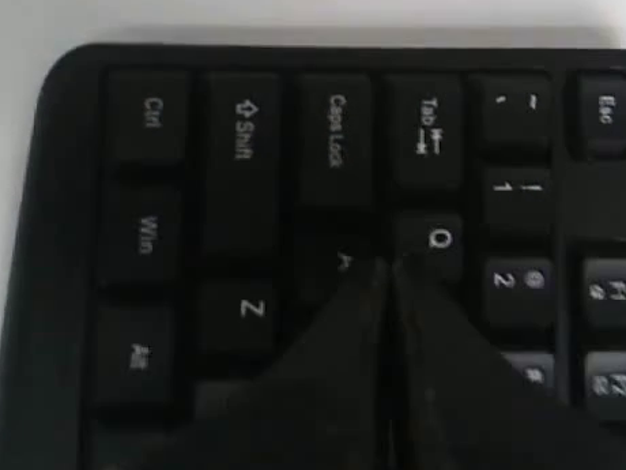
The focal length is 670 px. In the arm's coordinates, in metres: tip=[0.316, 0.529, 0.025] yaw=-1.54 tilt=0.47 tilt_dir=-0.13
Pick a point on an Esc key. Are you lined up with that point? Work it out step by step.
Esc key: pixel (604, 109)
Going straight down, the gripper lands at: (372, 315)
Gap right in the picture ≈ 0.047 m
Gap up in the picture ≈ 0.046 m
Picture right, in the arm's axes = (cos(yaw), sin(yaw)) = (cos(-1.54), sin(-1.54)) = (0.031, -1.000)
Picture up, in the arm's axes = (-sin(yaw), cos(yaw)) = (1.000, 0.031)
Move = gap right × picture right + gap up × picture up = 0.047 × (0.031, -1.000) + 0.046 × (1.000, 0.031) = (0.047, -0.046) m
Goal = tip + move = (0.316, 0.529) + (0.047, -0.046) = (0.363, 0.483) m
Length of the move = √(0.047² + (-0.046)²) = 0.066 m
Lined up (within 0.02 m)? 0.066 ≥ 0.02, so no
